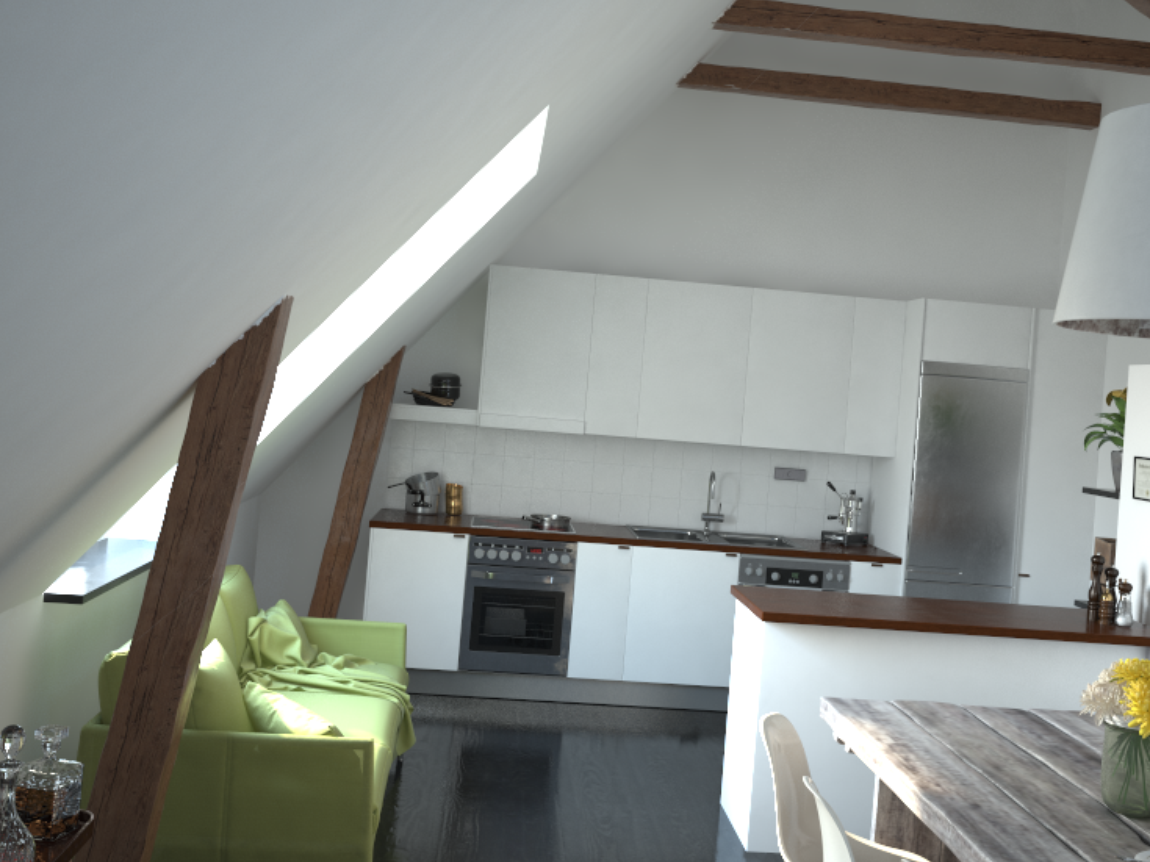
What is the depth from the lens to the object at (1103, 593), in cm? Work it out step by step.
Edges: (1100, 553), (1094, 621)
Real size across the line of sight ≈ 28.4 cm
Size in pixels = √((1100 − 1094)² + (621 − 553)²) = 68 px
Focal length ≈ 1390 px
Depth = focal length × real size / size in pixels = 1390 × 28.4 / 68 = 580.5 cm
